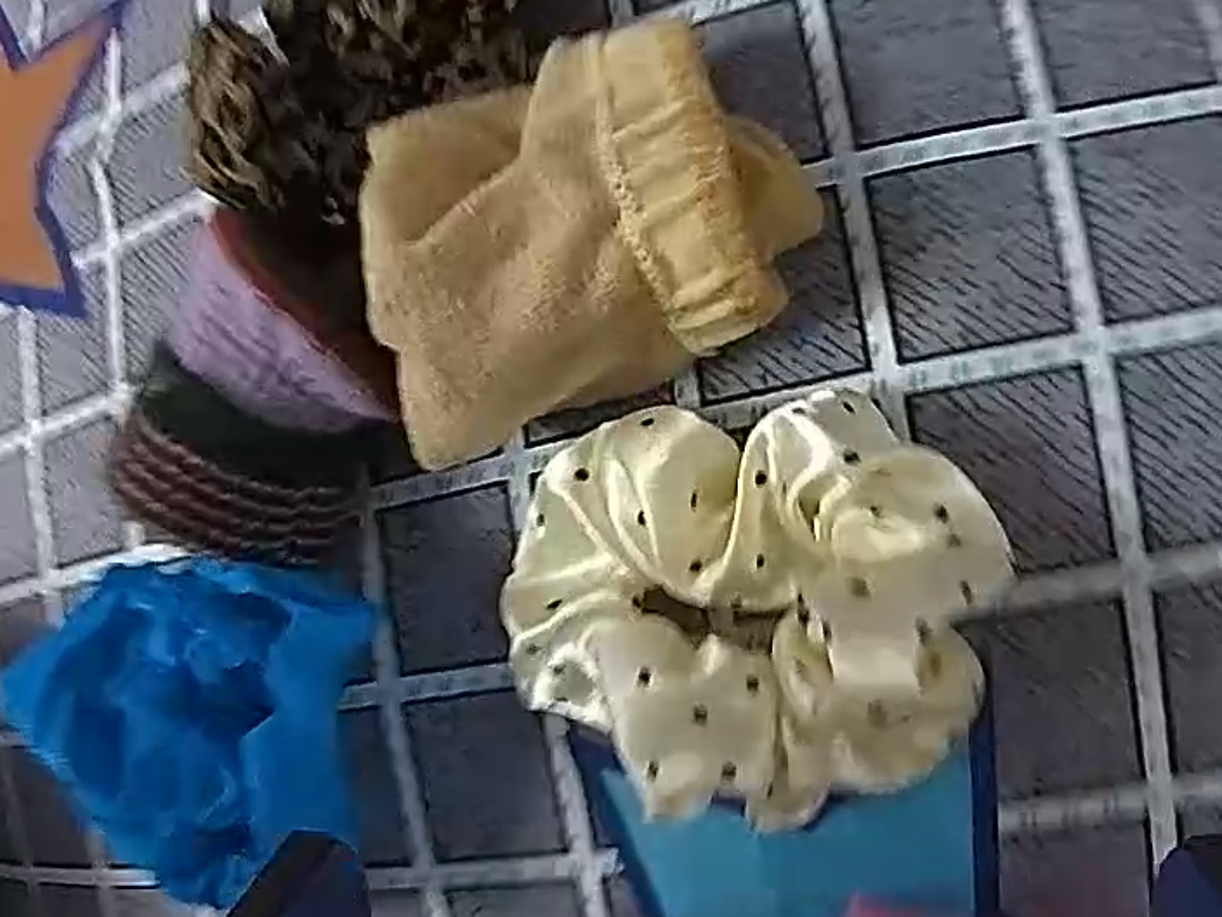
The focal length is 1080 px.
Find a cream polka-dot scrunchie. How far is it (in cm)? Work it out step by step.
Pixel: (731, 610)
Opposite edges: (745, 444), (774, 827)
Size in pixels = sqrt((774 - 745)**2 + (827 - 444)**2) = 384 px
Physical size ~ 6.8 cm
Depth = focal length * physical size / size in pixels = 1080 * 6.8 / 384 = 19.1 cm
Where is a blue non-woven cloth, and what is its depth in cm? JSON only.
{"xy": [183, 705], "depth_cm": 19.7}
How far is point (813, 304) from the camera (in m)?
0.204
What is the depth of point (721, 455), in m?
0.188
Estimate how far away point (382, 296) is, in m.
0.173
